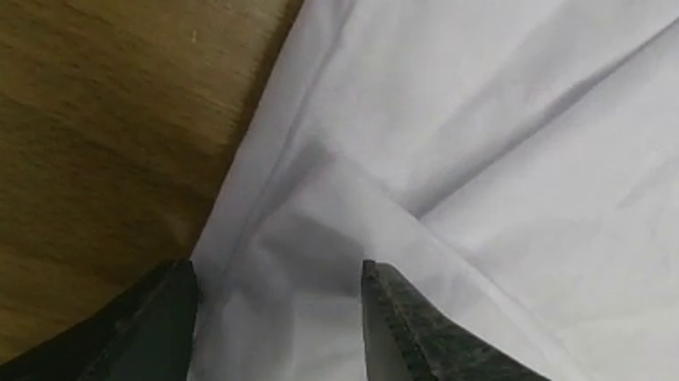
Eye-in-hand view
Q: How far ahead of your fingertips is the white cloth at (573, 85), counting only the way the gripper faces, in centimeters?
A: 4.5 cm.
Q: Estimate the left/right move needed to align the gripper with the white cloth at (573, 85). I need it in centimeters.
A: Right 7.1 cm.
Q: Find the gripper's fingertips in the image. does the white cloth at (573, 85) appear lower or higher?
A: Higher.
